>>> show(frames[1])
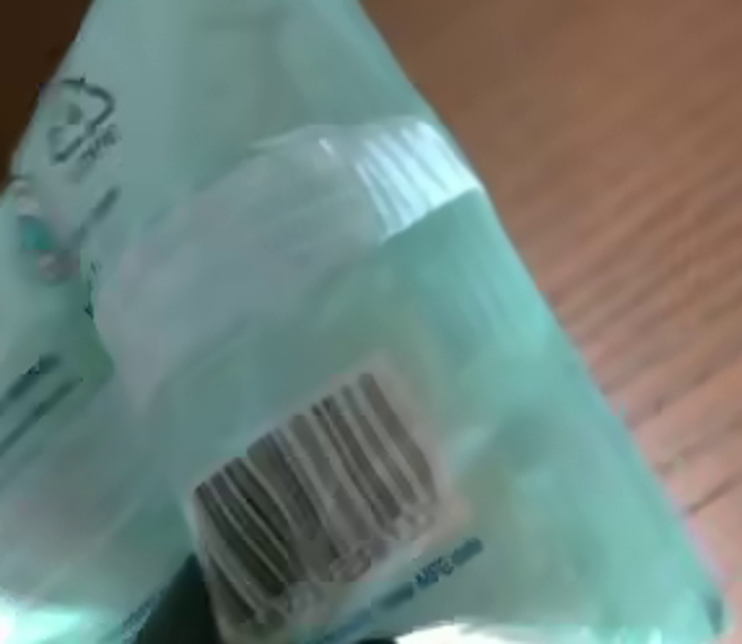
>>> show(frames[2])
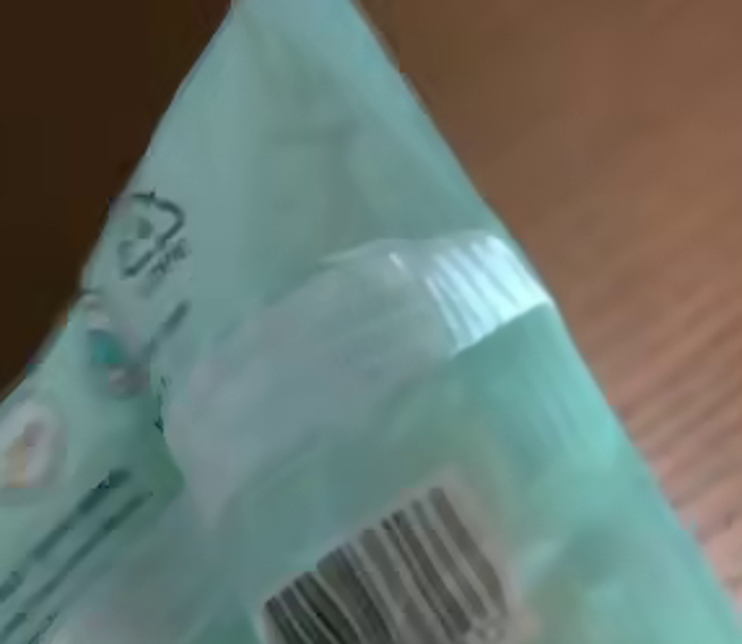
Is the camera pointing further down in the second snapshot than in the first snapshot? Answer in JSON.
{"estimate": "no"}
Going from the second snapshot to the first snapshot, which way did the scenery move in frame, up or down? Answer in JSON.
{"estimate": "up"}
